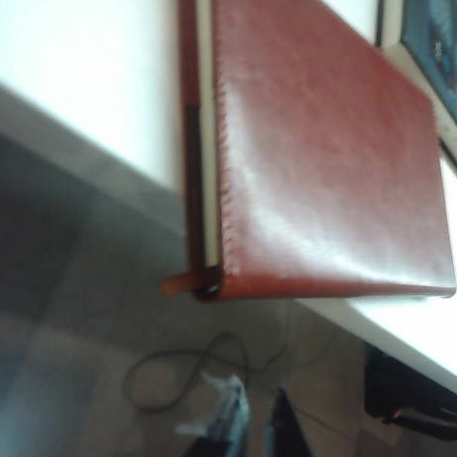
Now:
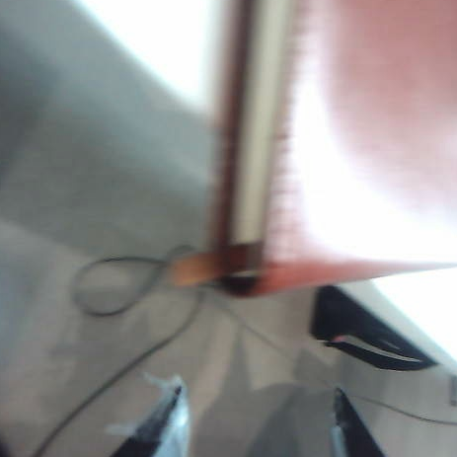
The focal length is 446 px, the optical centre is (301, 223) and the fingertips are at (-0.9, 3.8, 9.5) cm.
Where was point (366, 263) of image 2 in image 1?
[322, 277]
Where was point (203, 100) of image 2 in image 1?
[171, 181]
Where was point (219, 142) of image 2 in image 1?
[185, 204]
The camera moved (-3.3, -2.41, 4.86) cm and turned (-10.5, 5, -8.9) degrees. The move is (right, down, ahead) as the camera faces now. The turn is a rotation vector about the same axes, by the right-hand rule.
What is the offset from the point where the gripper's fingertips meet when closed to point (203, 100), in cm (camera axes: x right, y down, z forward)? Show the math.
Match in image 1: (171, 181)
Lens distortion: small
Without the rotation = (171, 181) rotated by (10.5, -5, 8.9) degrees = (137, 69)
Parallax in x = 137 - 203 = -66 px
Pixels from centre = 137 - 301 = -164 px
Depth = (focal length × move right - pixels from centre × move ahead) / parallax = (446 × (-3.3) - (-164) × 4.86) / (-66) = (-1471.8 - (-797.04)) / (-66) = -674.76 / (-66) = 10.2 cm
Right of the camera = (x - centre x) × depth / focal length = (203 - 301) × 10.2 / 446 = -2.2 cm
Down from the camera = (y - centre y) × depth / focal length = (100 - 223) × 10.2 / 446 = -2.8 cm
From the fingertips = (right, down, depth) - fingertips = (-2.2, -2.8, 10.2) - (-0.9, 3.8, 9.5) = (-1.3, -6.6, 0.7) cm
Is that point where the fingertips would close? no
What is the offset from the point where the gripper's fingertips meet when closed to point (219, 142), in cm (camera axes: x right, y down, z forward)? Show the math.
Match in image 1: (185, 204)
Lens distortion: small
Without the rotation = (185, 204) rotated by (10.5, -5, 8.9) degrees = (150, 97)
Parallax in x = 150 - 219 = -69 px
Pixels from centre = 150 - 301 = -151 px
Depth = (focal length × move right - pixels from centre × move ahead) / parallax = (446 × (-3.3) - (-151) × 4.86) / (-69) = (-1471.8 - (-733.86)) / (-69) = -737.94 / (-69) = 10.7 cm
Right of the camera = (x - centre x) × depth / focal length = (219 - 301) × 10.7 / 446 = -2.0 cm
Down from the camera = (y - centre y) × depth / focal length = (142 - 223) × 10.7 / 446 = -1.9 cm
From the fingertips = (right, down, depth) - fingertips = (-2.0, -1.9, 10.7) - (-0.9, 3.8, 9.5) = (-1.1, -5.7, 1.2) cm
Is that point where the fingertips would close? no
